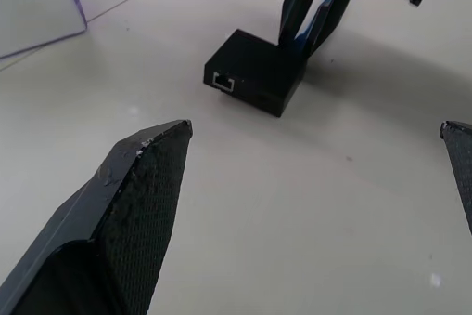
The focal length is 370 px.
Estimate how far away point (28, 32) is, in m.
0.227
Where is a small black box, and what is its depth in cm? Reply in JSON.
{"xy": [260, 73], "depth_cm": 21.8}
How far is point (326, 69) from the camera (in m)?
0.255
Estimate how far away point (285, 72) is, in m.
0.221
